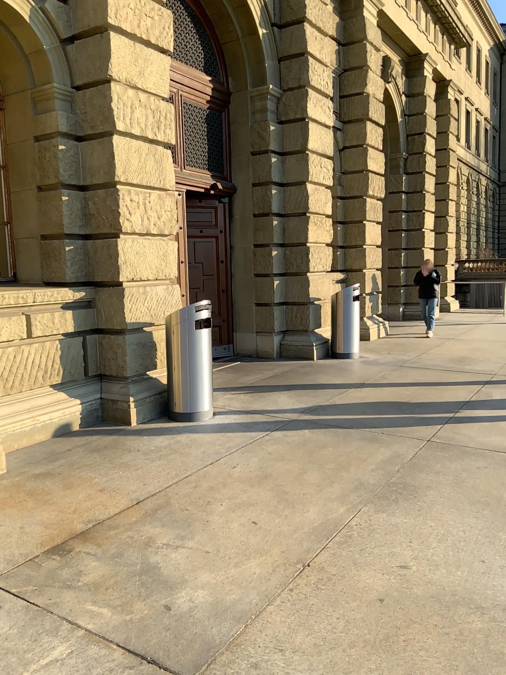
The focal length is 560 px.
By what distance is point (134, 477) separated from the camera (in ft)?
14.5

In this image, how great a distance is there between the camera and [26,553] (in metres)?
3.20

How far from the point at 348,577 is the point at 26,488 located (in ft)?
8.23

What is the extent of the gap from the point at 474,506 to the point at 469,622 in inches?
49.6

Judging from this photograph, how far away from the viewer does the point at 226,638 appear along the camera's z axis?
2.50 metres

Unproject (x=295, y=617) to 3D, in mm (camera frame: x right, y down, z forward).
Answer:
(204, 1351, 2635)

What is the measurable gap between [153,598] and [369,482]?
1.97 meters

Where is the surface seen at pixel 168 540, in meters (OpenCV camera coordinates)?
(-0.50, 1.27, 3.37)

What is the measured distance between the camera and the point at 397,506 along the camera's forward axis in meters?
3.77

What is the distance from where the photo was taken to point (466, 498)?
385 centimetres

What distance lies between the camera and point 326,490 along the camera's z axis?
4.07m

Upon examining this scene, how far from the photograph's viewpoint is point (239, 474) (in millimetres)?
4414

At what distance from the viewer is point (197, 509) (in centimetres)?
381

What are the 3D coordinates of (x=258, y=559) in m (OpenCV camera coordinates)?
(0.04, 1.28, 3.14)

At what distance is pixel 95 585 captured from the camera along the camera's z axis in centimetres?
291
